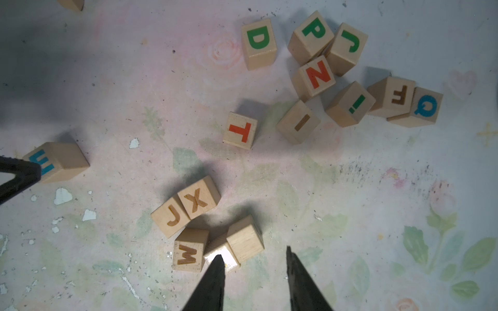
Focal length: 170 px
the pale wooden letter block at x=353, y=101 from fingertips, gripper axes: right 10 cm; up 6 cm; forward 12 cm
